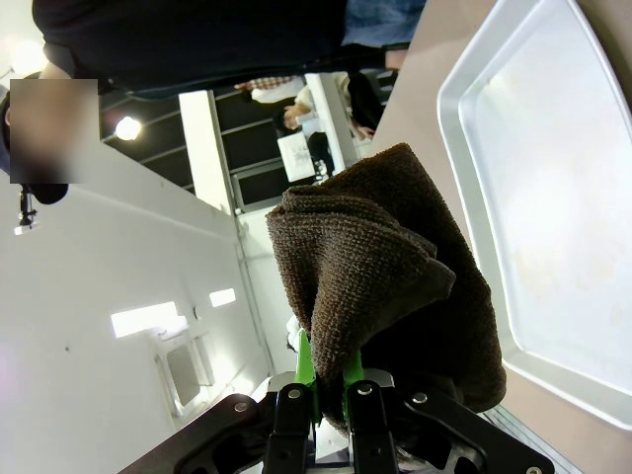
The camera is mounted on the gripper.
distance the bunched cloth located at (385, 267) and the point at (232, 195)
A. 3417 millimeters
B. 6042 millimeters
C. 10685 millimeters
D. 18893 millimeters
B
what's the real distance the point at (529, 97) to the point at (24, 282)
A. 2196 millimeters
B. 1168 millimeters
A
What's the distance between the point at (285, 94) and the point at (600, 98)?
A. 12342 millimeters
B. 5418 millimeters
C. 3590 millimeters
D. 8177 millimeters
B
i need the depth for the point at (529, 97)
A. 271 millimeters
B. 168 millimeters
A
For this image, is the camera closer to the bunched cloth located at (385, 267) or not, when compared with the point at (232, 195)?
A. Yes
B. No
A
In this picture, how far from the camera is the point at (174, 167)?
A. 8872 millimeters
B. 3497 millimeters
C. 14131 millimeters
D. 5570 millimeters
D
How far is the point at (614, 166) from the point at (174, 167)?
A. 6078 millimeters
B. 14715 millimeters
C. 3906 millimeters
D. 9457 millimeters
A
